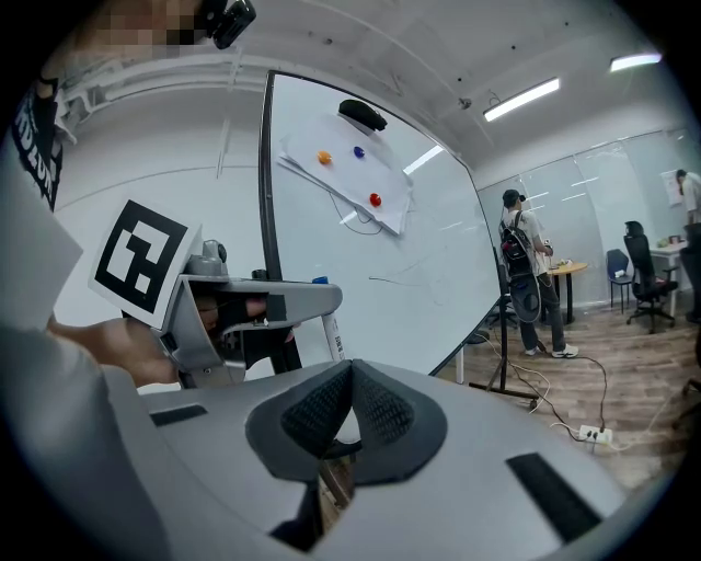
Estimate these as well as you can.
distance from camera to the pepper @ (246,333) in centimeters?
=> not found
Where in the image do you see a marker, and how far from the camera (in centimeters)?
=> (332,335), 17.1 cm
